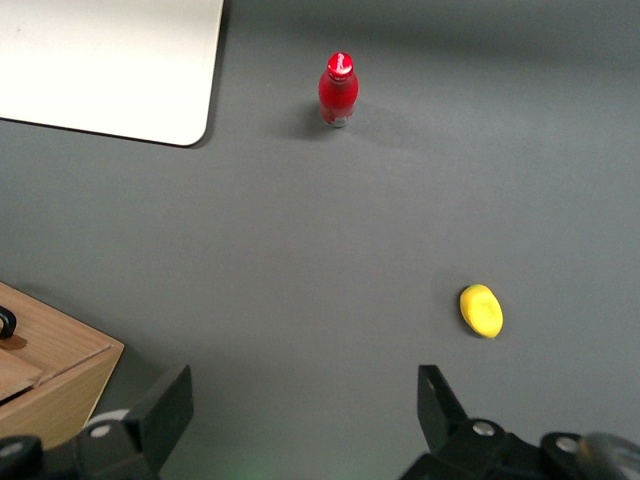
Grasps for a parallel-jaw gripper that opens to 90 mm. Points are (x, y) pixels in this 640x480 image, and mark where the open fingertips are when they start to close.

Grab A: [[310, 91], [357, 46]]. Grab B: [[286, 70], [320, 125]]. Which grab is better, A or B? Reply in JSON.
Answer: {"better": "A", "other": "misses"}

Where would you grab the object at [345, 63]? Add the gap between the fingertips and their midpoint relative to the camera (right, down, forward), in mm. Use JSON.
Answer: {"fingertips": [[314, 96], [371, 67]], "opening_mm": 77, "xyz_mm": [22, -192, 464]}

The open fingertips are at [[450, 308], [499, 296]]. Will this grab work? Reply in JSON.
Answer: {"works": true}

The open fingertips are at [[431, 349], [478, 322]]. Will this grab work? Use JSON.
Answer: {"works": false, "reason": "finger_hits_object"}

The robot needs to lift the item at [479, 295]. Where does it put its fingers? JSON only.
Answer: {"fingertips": [[456, 320], [498, 299]]}

